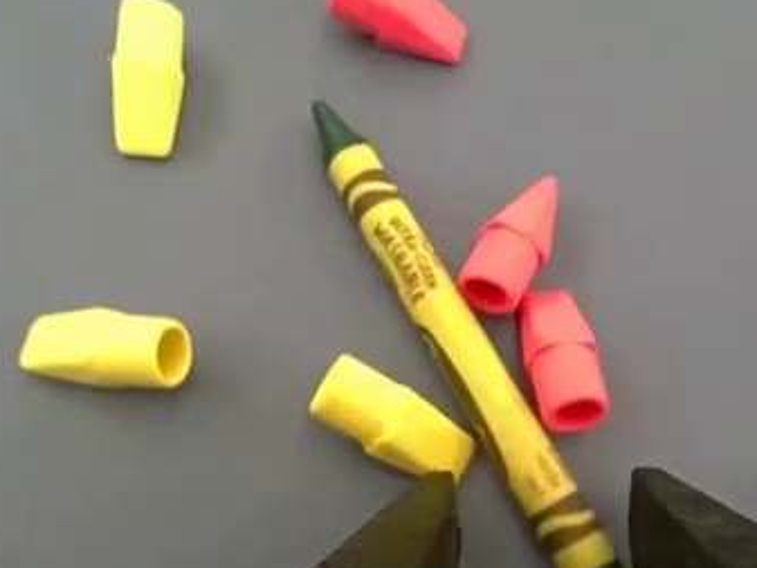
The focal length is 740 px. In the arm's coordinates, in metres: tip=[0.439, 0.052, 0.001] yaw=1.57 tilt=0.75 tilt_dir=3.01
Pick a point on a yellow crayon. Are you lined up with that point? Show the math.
Yellow crayon: pixel (459, 362)
Spot straight below the gripper: (541, 518)
Error right in the picture ≈ -0.013 m
Error up in the picture ≈ 0.022 m
Picture right, in the arm's axes = (cos(yaw), sin(yaw)) = (cos(1.57), sin(1.57)) = (0.001, 1.000)
Picture up, in the arm's axes = (-sin(yaw), cos(yaw)) = (-1.000, 0.001)
Move = error right · picture right + error up · picture up = -0.013 · (0.001, 1.000) + 0.022 · (-1.000, 0.001) = (-0.022, -0.013) m
Goal = tip + move = (0.439, 0.052) + (-0.022, -0.013) = (0.417, 0.039) m
Distance to move = √((-0.022)² + (-0.013)²) = 0.026 m
Lined up (within 0.02 m)? 0.026 ≥ 0.02, so no
